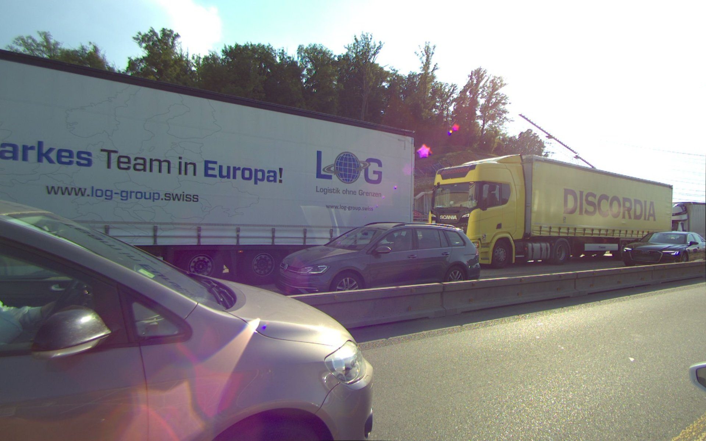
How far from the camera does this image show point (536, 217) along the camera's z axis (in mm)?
13776

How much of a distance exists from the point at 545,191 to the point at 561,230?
1946mm

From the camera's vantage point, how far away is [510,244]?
13.0m

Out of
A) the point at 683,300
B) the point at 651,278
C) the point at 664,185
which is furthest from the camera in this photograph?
the point at 664,185

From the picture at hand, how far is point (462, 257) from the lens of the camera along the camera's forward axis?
25.2ft

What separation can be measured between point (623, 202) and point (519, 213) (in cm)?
846

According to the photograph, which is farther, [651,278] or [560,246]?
[560,246]

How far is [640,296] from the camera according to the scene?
7.93 m

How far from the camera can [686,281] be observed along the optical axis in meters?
10.1

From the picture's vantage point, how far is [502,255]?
42.4 ft

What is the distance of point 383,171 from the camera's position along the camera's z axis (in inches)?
389

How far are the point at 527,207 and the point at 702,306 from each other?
6.87 metres

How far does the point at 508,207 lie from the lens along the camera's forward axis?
1293cm

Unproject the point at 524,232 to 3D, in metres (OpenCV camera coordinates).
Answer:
(6.82, 0.37, 14.63)

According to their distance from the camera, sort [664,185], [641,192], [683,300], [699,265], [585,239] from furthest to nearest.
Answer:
[664,185]
[641,192]
[585,239]
[699,265]
[683,300]

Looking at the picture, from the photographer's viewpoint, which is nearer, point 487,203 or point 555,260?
point 487,203

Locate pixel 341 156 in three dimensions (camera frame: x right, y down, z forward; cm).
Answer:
(-36, -163, 916)

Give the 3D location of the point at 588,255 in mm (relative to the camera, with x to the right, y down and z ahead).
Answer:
(11419, 1557, 17784)

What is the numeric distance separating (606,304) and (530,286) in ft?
4.38

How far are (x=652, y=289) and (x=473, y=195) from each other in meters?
6.91

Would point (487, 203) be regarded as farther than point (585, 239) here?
No

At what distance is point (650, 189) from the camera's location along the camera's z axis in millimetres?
19452

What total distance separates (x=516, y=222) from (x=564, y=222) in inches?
130
